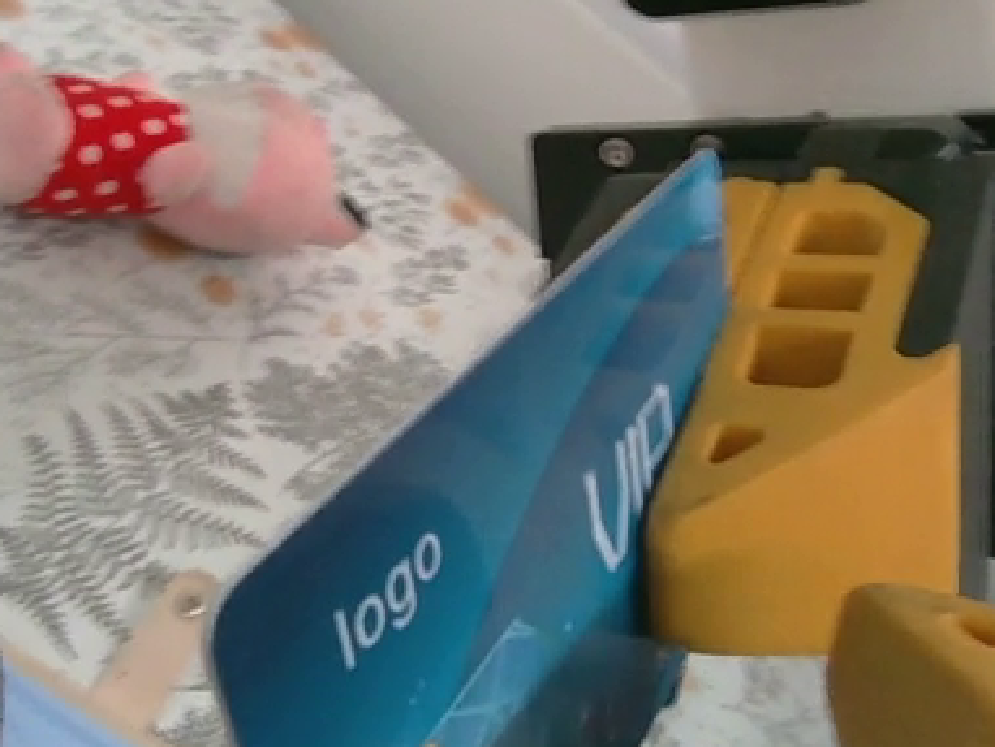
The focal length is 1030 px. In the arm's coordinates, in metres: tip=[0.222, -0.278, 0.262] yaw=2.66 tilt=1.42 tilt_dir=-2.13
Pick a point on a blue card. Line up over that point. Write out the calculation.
Blue card: pixel (477, 547)
Going straight down, the gripper lands at: (408, 642)
Error right in the image ≈ -0.006 m, ignoring height (the point only appears right of the landing spot because of the viewpoint)
Error up in the image ≈ -0.006 m, ignoring height (the point only appears above the landing spot because of the viewpoint)
Image right, in the arm's axes = (cos(yaw), sin(yaw)) = (cos(2.66), sin(2.66)) = (-0.886, 0.463)
Image up, in the arm's axes = (-sin(yaw), cos(yaw)) = (-0.463, -0.886)
Move = error right * image right + error up * image up = -0.006 * (-0.886, 0.463) + (-0.006) * (-0.463, -0.886) = (0.008, 0.003) m
Goal = tip + move = (0.222, -0.278) + (0.008, 0.003) = (0.230, -0.275) m
Distance to move = sqrt(0.008^2 + 0.003^2) = 0.009 m
Already lined up (within 0.02 m)? 0.009 < 0.02, so yes
